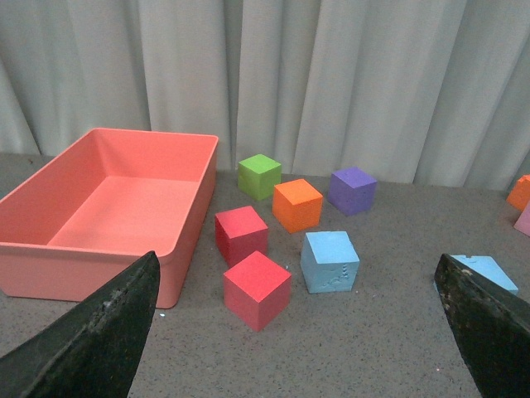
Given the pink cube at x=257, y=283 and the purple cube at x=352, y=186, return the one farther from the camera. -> The farther one is the purple cube.
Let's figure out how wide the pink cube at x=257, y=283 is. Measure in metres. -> About 0.082 m across.
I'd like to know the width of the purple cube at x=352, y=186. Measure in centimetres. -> 8.1 cm
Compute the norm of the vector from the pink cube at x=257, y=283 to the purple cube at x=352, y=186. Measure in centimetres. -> Looks like 28.2 cm.
